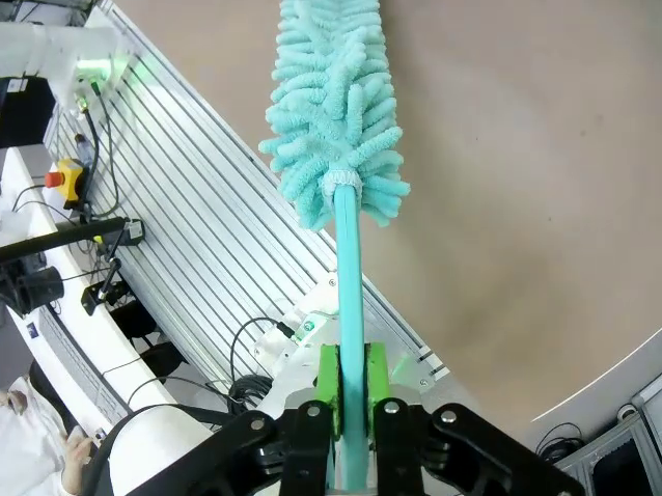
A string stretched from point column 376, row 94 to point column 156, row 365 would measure 75.3 cm.
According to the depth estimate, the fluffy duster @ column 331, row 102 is 16.4 cm from the camera.
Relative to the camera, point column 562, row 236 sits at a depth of 30.0 cm.
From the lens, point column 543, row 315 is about 32.3 cm away.
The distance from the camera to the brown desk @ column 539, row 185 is 30.1 cm.
